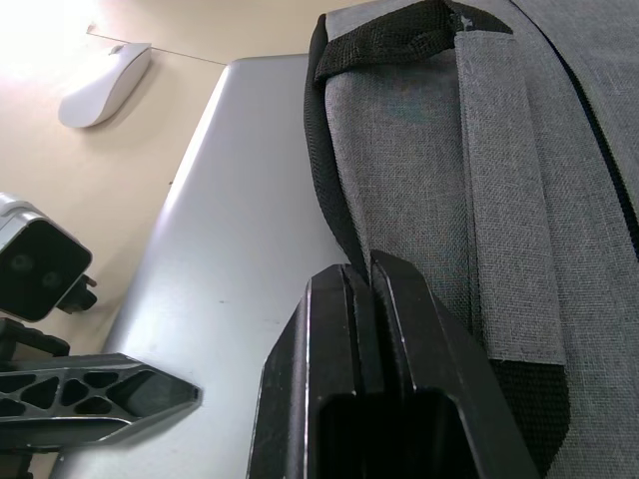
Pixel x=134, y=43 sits 42.1 centimeters from the camera.
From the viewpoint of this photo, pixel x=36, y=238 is 16.2 centimeters away.
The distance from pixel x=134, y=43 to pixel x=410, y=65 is 39.8 centimeters.
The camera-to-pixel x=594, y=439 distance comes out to 7.9 centimeters.
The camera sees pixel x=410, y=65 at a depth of 13.3 centimeters.
